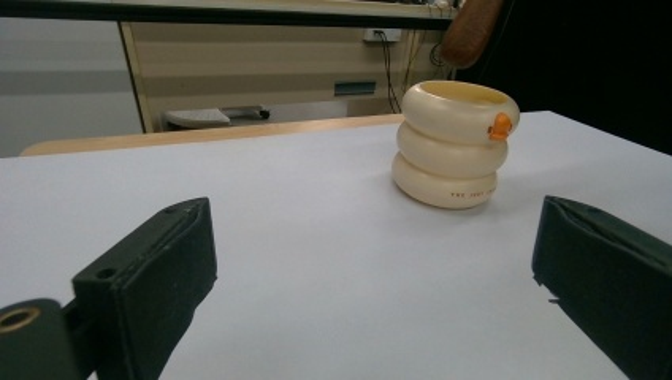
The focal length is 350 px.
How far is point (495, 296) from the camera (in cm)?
23.1
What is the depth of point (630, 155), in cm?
46.3
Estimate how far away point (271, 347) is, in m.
0.19
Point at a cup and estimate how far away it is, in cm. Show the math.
Pixel: (454, 144)
Opposite edges: (397, 134), (506, 156)
Apparent size = sqrt((506 - 397)**2 + (156 - 134)**2) = 111 px
Actual size ~ 9.7 cm
Depth = focal length * actual size / apparent size = 350 * 9.7 / 111 = 30.6 cm
